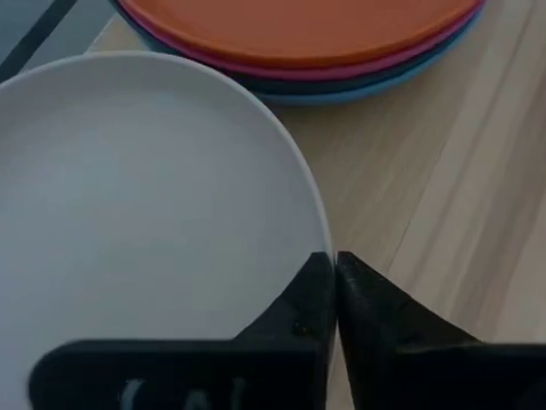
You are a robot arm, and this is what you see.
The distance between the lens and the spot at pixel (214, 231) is 14.8 centimetres.
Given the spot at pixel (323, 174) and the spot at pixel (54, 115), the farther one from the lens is the spot at pixel (323, 174).
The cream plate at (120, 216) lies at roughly 15.6 centimetres from the camera.
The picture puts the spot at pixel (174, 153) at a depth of 15.1 centimetres.
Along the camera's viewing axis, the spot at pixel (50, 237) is 15.6 centimetres out.
